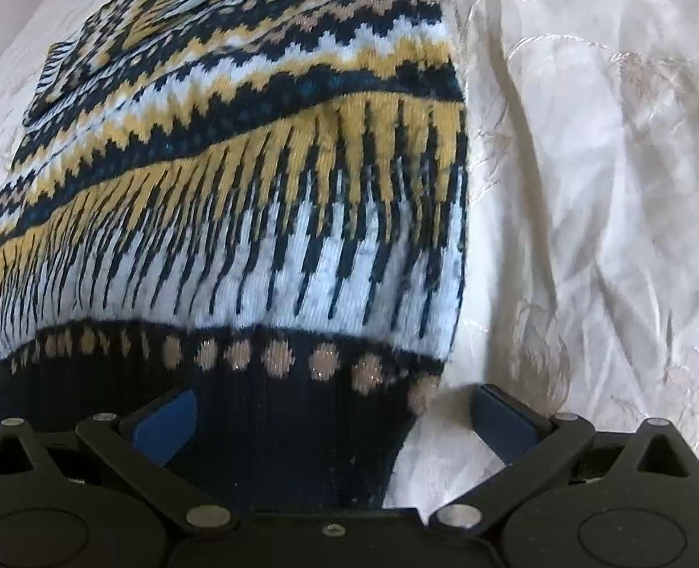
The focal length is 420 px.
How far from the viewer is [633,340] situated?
0.117m

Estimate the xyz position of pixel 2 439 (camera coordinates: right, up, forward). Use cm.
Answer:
(-7.5, -3.3, 6.4)

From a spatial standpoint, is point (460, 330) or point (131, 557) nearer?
point (131, 557)

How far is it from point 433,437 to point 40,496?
114 mm

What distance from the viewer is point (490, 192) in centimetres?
14.2

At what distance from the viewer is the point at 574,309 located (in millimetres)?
126

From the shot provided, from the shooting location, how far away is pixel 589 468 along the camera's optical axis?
76 millimetres

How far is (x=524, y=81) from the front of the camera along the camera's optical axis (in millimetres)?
144

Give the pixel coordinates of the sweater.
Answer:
[246, 205]

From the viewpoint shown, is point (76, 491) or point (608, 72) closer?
point (76, 491)

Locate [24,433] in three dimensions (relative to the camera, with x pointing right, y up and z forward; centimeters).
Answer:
(-7.0, -3.2, 6.7)

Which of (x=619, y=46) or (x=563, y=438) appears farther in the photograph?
(x=619, y=46)

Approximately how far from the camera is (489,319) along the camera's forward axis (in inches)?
5.30

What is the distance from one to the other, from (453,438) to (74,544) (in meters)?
0.114

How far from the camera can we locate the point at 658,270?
0.381ft

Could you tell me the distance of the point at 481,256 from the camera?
13.9 centimetres

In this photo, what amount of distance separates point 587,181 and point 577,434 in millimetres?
93

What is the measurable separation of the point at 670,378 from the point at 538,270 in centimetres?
6.1
